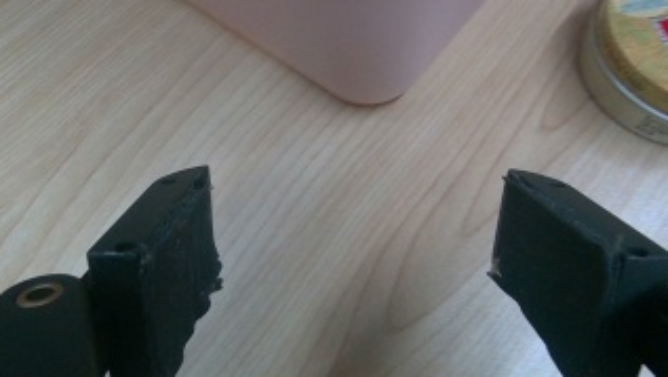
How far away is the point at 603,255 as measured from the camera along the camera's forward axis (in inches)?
2.86

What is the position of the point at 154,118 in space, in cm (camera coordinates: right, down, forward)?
(-7.1, -2.7, 17.7)

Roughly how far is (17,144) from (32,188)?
0.023 m

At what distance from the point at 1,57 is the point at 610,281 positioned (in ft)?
0.773

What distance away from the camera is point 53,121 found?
0.587 feet

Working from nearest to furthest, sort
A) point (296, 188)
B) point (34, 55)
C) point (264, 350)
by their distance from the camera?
point (264, 350) < point (296, 188) < point (34, 55)

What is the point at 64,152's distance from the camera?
17.3 cm

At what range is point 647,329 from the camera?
7.4cm

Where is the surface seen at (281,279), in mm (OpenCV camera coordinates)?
(-18, 30, 151)

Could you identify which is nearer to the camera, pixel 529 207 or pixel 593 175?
pixel 529 207

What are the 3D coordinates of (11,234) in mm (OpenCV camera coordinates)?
(-118, 17, 162)

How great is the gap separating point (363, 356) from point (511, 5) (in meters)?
0.149

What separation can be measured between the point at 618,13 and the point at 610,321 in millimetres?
125

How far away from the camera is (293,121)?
0.568 feet

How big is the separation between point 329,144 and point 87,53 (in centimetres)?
11.5

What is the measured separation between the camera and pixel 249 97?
17.8 centimetres

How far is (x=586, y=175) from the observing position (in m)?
0.160

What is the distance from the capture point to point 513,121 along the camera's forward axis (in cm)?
16.8

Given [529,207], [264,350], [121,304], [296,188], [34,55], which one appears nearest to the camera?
[121,304]

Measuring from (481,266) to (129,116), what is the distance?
0.467ft

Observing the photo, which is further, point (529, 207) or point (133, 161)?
point (133, 161)

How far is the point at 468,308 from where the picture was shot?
145 millimetres
